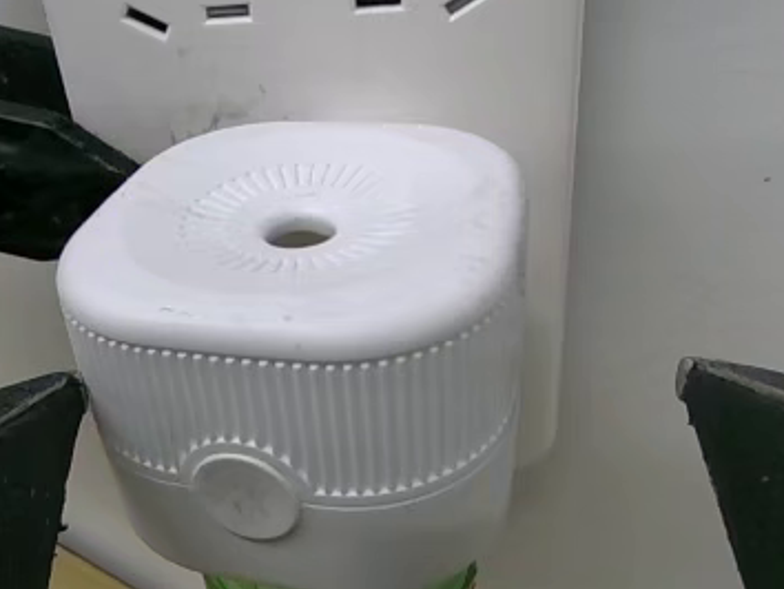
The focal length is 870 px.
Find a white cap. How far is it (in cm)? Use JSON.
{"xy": [295, 295], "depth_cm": 9.2}
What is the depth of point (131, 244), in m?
0.106
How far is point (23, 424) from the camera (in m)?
0.082
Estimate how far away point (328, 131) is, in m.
0.132
